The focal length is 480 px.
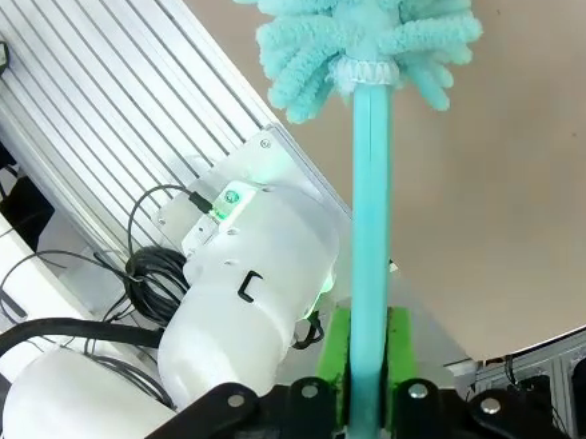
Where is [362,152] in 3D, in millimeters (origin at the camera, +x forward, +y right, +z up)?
(116, 17, 16)

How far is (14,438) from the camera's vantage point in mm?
281

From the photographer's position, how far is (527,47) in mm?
277

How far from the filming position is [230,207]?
22.46 inches

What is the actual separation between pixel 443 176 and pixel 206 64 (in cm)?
30.1

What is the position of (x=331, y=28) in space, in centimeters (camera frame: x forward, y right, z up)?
(10.8, 0.9, 4.5)

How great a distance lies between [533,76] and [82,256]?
2.373ft

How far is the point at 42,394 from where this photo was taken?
0.30 metres

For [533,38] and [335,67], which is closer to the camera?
[335,67]

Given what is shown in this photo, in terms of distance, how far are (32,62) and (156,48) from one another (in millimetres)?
221

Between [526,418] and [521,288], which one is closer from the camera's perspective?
[526,418]

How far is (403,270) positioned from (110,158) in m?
0.44

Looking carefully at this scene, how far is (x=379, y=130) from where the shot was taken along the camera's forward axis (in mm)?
115

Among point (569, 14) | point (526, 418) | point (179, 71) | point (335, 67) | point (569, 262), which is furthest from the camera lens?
point (179, 71)

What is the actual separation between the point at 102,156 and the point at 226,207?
218 mm

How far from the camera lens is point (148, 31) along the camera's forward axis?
509 mm

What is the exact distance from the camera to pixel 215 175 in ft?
1.93

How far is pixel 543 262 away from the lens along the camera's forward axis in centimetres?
36.5

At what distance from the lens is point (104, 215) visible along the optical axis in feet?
2.34

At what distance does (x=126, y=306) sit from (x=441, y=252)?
1.959 ft

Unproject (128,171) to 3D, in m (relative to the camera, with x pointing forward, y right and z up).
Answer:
(0.643, -0.230, 0.065)

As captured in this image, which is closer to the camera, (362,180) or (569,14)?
(362,180)

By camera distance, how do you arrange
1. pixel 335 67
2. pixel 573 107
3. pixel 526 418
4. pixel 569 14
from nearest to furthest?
pixel 526 418 → pixel 335 67 → pixel 569 14 → pixel 573 107
